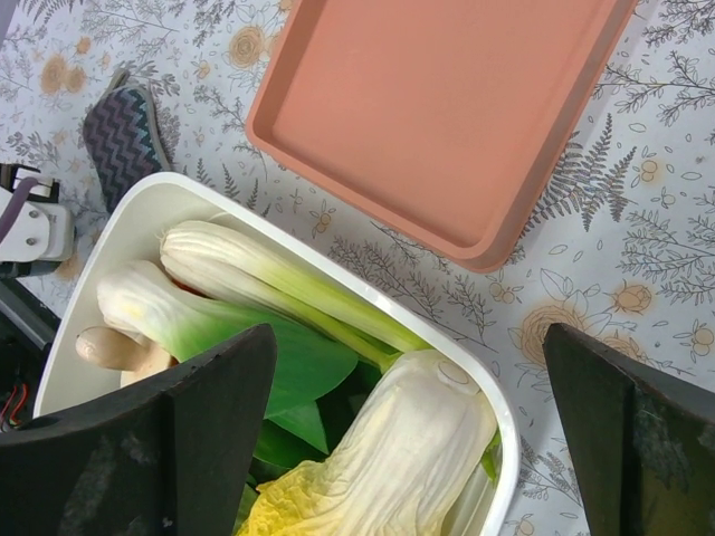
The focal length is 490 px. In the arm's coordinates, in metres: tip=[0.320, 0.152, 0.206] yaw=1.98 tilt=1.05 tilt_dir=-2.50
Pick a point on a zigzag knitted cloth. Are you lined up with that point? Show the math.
Zigzag knitted cloth: at (125, 134)
Where the gripper would land if lowered vertically: (521, 334)
Offset right in the image ≈ -0.367 m
Offset up in the image ≈ 0.194 m
Image right, in the arm's axes = (cos(yaw), sin(yaw)) = (cos(1.98), sin(1.98)) = (-0.398, 0.917)
Image up, in the arm's axes = (-sin(yaw), cos(yaw)) = (-0.917, -0.398)
Move = offset right * image right + offset up * image up = -0.367 * (-0.398, 0.917) + 0.194 * (-0.917, -0.398) = (-0.032, -0.414) m
New position = tip + move = (0.320, 0.152) + (-0.032, -0.414) = (0.288, -0.262) m
Length of the move = sqrt((-0.032)^2 + (-0.414)^2) = 0.415 m
Lined up (within 0.02 m)? 0.415 >= 0.02, so no
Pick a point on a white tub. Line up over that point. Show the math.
White tub: at (136, 223)
Where the gripper would land if lowered vertically: (521, 334)
Offset right in the image ≈ -0.288 m
Offset up in the image ≈ 0.089 m
Image right, in the arm's axes = (cos(yaw), sin(yaw)) = (cos(1.98), sin(1.98)) = (-0.398, 0.917)
Image up, in the arm's axes = (-sin(yaw), cos(yaw)) = (-0.917, -0.398)
Move = offset right * image right + offset up * image up = -0.288 * (-0.398, 0.917) + 0.089 * (-0.917, -0.398) = (0.033, -0.300) m
New position = tip + move = (0.320, 0.152) + (0.033, -0.300) = (0.353, -0.148) m
Length of the move = sqrt(0.033^2 + (-0.300)^2) = 0.302 m
Lined up before moving (within 0.02 m)? 0.302 >= 0.02, so no
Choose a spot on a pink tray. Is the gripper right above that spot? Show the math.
Pink tray: at (437, 101)
Where the gripper would land if lowered vertically: (521, 334)
Offset right in the image ≈ -0.050 m
Offset up in the image ≈ 0.167 m
Image right, in the arm's axes = (cos(yaw), sin(yaw)) = (cos(1.98), sin(1.98)) = (-0.398, 0.917)
Image up, in the arm's axes = (-sin(yaw), cos(yaw)) = (-0.917, -0.398)
Move = offset right * image right + offset up * image up = -0.050 * (-0.398, 0.917) + 0.167 * (-0.917, -0.398) = (-0.133, -0.112) m
New position = tip + move = (0.320, 0.152) + (-0.133, -0.112) = (0.187, 0.040) m
Length of the move = sqrt((-0.133)^2 + (-0.112)^2) = 0.174 m
Lined up (within 0.02 m)? 0.174 >= 0.02, so no
